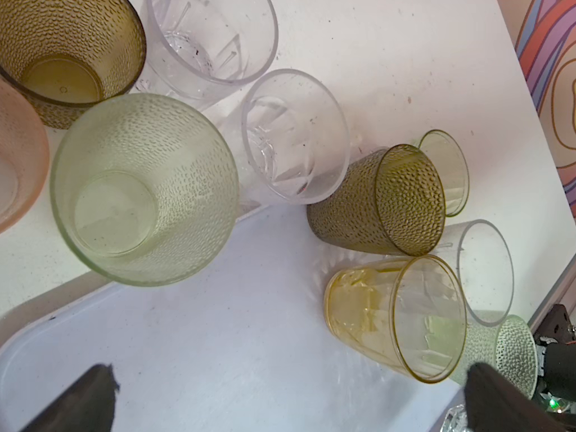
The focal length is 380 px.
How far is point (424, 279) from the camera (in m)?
0.287
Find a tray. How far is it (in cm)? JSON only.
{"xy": [262, 422], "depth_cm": 28.5}
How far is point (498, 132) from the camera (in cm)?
55.5
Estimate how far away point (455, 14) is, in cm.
54.9
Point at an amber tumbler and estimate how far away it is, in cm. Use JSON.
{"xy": [382, 215], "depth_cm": 26.3}
